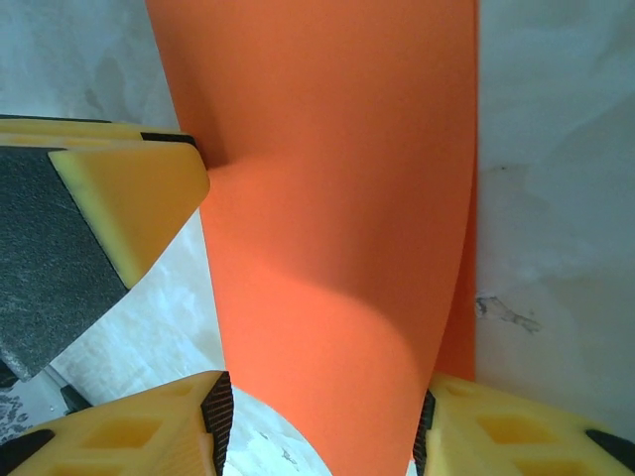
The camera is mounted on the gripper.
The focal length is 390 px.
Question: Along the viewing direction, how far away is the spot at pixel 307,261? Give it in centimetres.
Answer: 11.4 centimetres

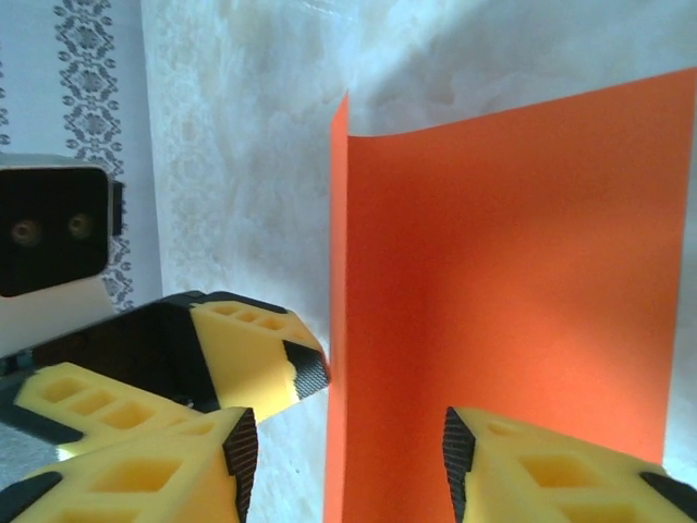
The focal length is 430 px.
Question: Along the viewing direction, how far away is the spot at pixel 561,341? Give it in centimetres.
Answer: 11.5 centimetres

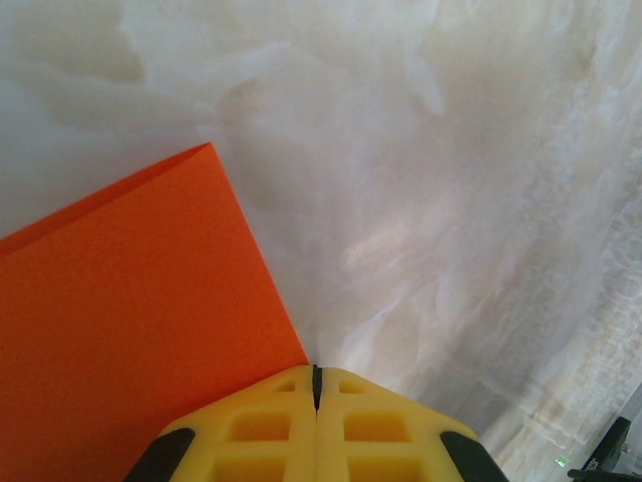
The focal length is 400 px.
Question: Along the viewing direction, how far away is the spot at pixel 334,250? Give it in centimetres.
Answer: 8.7 centimetres

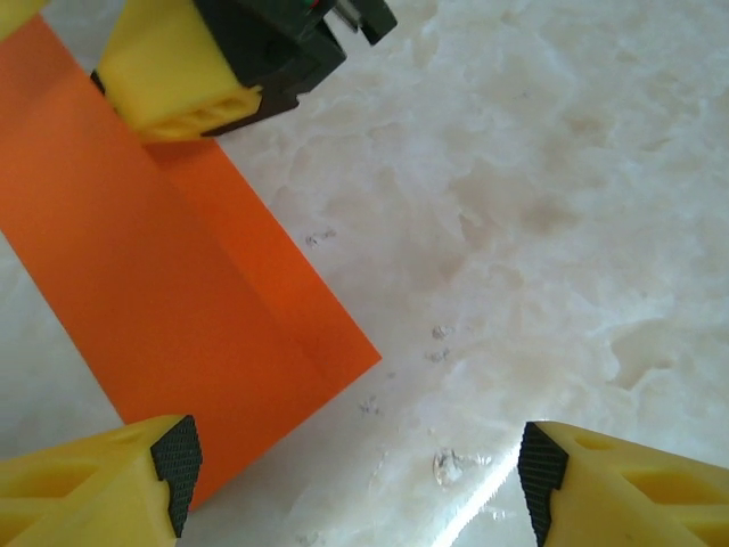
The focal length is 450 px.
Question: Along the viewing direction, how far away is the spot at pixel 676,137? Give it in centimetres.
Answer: 26.3 centimetres

